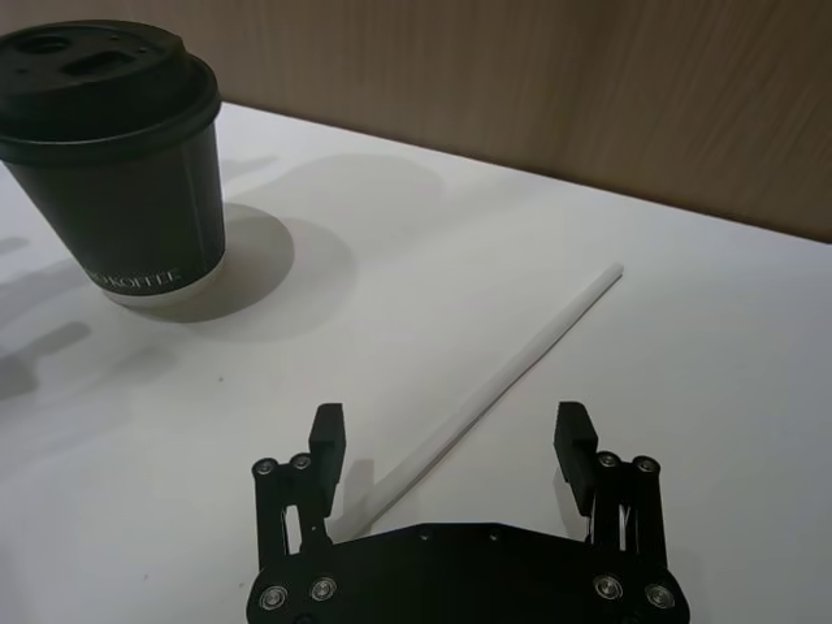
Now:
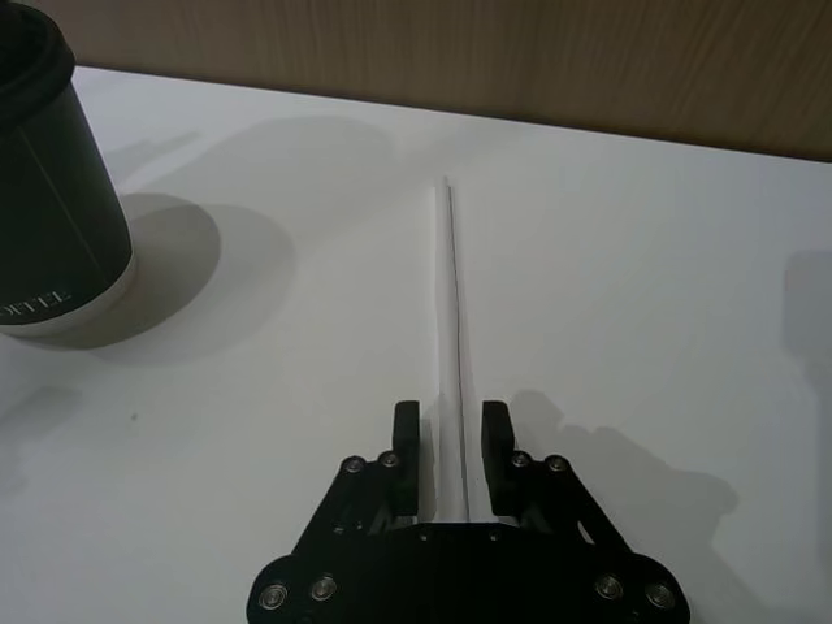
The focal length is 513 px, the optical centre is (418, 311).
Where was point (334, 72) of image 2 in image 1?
[399, 119]
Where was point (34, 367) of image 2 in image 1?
[140, 331]
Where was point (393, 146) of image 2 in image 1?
[443, 187]
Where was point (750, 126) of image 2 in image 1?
[754, 203]
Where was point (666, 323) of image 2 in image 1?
[663, 358]
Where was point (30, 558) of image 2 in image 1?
[134, 475]
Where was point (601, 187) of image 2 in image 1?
[619, 241]
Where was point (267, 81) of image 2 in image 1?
[340, 120]
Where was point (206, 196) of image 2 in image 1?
[283, 212]
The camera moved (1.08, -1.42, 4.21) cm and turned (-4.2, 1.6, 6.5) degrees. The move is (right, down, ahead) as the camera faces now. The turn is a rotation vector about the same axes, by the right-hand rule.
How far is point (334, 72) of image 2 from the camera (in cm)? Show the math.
Same point in image 1: (399, 119)
Lens distortion: small
With the camera's turn undone = (399, 119) rotated by (4.2, -1.6, -6.5) degrees = (359, 79)
Shift in x = 359 - 334 = 25 px
Pixels from centre = 359 - 418 = -59 px
Depth = (focal length * move right - pixels from centre * move ahead) / shift = (513 * 1.08 - (-59) * 4.21) / 25 = (554.04 - (-248.39)) / 25 = 802.43 / 25 = 32.1 cm
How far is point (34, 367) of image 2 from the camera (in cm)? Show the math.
Same point in image 1: (140, 331)
Lens distortion: small
With the camera's turn undone = (140, 331) rotated by (4.2, -1.6, -6.5) degrees = (124, 326)
Shift in x = 124 - 34 = 90 px
Pixels from centre = 124 - 418 = -294 px
Depth = (focal length * move right - pixels from centre * move ahead) / shift = (513 * 1.08 - (-294) * 4.21) / 90 = (554.04 - (-1237.74)) / 90 = 1791.78 / 90 = 19.9 cm
